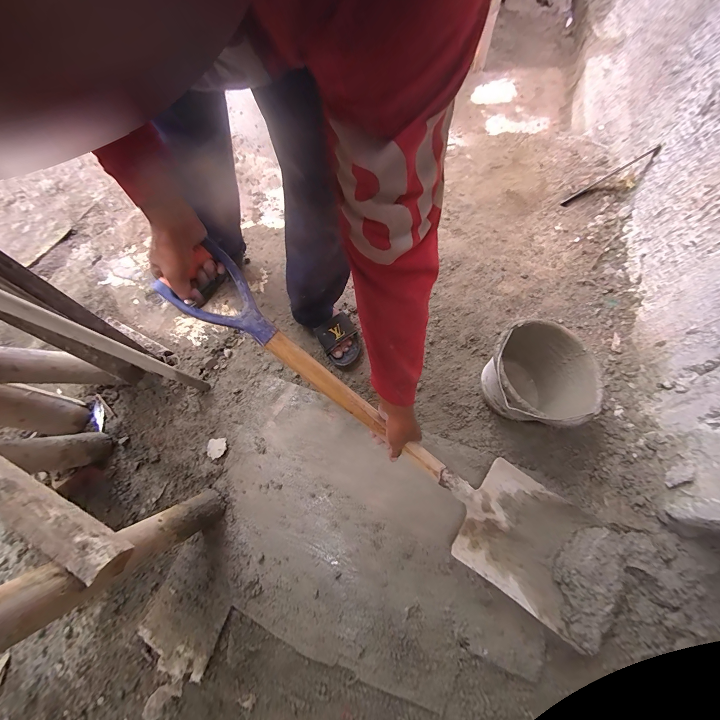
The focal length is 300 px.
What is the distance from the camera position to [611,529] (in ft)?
2.054

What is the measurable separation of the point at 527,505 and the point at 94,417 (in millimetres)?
1069

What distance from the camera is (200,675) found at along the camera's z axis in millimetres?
580

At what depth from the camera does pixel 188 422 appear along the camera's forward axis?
2.580 feet

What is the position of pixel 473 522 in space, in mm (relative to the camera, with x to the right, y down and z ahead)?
(237, 338, 631)

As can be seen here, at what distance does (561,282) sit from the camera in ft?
2.949

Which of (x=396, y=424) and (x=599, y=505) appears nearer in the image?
(x=396, y=424)

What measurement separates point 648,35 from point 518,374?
138.8cm

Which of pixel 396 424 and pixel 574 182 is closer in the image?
pixel 396 424

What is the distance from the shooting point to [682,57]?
2.863 feet

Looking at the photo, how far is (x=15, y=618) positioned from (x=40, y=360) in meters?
0.458

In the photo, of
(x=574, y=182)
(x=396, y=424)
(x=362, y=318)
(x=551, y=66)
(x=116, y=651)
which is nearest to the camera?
(x=362, y=318)

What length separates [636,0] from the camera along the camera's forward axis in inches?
48.95

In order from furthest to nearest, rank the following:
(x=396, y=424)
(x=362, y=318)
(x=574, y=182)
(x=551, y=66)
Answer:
(x=551, y=66) > (x=574, y=182) > (x=396, y=424) > (x=362, y=318)

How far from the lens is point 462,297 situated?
2.943 feet

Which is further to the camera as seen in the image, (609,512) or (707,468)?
(609,512)

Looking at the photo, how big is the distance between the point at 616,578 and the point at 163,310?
1.289 meters

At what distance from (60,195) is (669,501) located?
2.032 m

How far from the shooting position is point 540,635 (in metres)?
0.580

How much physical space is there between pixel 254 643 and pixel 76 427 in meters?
0.629

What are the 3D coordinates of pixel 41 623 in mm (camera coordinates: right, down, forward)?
(-360, 297, 342)

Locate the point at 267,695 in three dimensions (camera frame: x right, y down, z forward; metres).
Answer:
(-0.176, 0.638, 0.576)

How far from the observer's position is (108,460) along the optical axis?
0.738 metres
